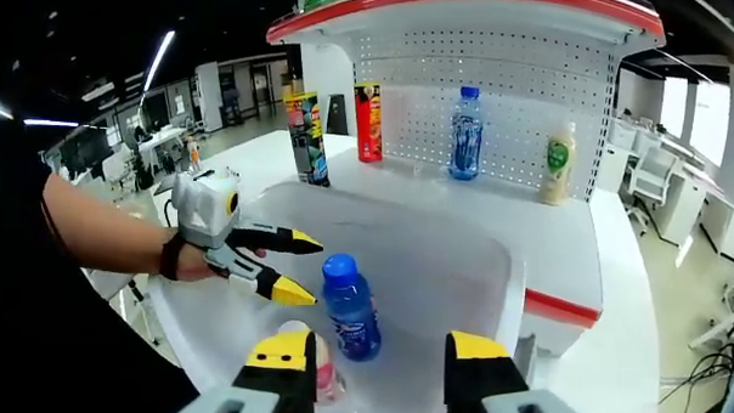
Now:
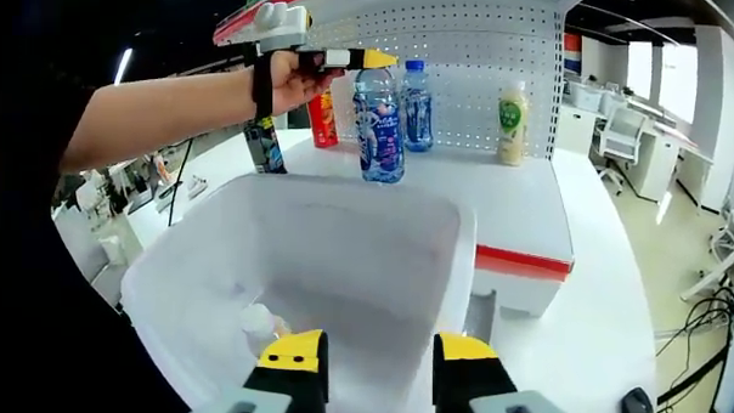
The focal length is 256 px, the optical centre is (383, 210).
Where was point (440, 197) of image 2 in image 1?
[491, 237]
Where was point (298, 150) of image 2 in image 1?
[341, 161]
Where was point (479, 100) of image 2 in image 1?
[527, 134]
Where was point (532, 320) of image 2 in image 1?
[553, 358]
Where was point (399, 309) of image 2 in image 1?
[428, 335]
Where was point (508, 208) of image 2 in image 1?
[547, 250]
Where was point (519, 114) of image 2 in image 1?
[567, 156]
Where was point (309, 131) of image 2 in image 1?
[351, 141]
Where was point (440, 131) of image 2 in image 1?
[485, 161]
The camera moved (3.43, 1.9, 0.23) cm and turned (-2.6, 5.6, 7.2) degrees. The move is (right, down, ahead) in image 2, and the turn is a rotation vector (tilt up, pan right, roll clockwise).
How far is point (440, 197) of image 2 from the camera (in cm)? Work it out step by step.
Same point in image 1: (491, 237)
Lens distortion: too large to triangulate
Depth by eye ≈ 28.2 cm
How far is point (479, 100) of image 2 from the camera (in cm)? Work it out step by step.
Same point in image 1: (527, 134)
Lens distortion: too large to triangulate
Depth by eye ≈ 52.4 cm
